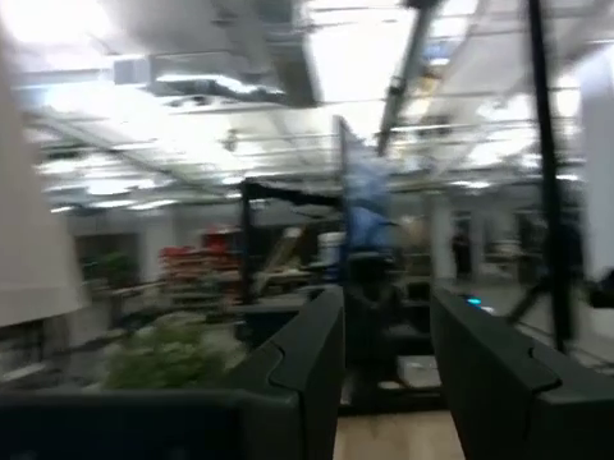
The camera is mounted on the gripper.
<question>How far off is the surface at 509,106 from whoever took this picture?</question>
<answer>4.12 metres</answer>
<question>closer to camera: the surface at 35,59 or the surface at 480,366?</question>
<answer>The surface at 480,366</answer>
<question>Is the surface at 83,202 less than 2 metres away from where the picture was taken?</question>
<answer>No</answer>
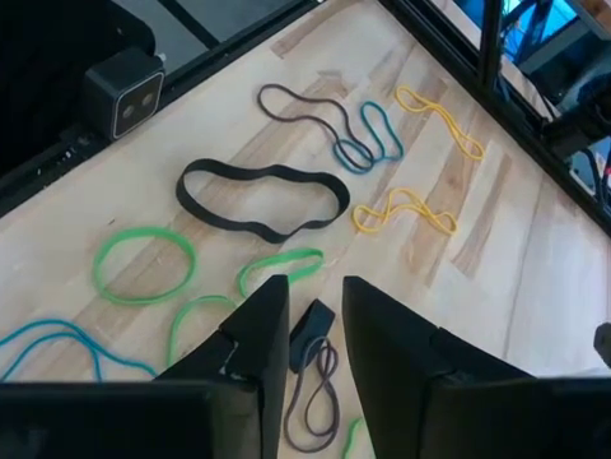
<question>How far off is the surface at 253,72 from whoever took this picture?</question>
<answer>0.38 metres</answer>
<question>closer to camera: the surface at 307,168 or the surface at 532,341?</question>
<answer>The surface at 307,168</answer>
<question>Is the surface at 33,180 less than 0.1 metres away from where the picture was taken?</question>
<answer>No</answer>
